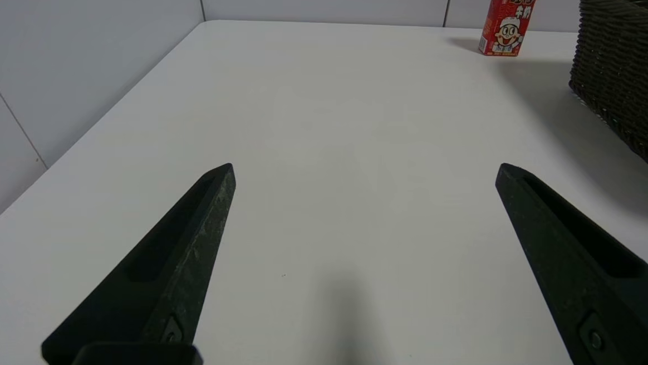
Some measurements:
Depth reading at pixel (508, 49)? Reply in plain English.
The range from the camera to pixel (508, 49) is 0.531 metres.

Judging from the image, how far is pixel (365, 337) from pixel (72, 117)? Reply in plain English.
Pixel (365, 337) and pixel (72, 117) sit about 0.347 metres from each other.

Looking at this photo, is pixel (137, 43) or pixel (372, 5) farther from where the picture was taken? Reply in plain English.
Comparing pixel (372, 5) and pixel (137, 43), the more distant object is pixel (372, 5).

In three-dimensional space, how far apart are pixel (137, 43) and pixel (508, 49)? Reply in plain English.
The Euclidean distance from pixel (137, 43) to pixel (508, 49) measures 0.522 metres.

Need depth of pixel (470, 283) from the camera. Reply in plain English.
The camera's distance to pixel (470, 283) comes out to 0.240 metres.

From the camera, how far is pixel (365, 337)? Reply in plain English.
The camera's distance to pixel (365, 337) comes out to 0.214 metres.

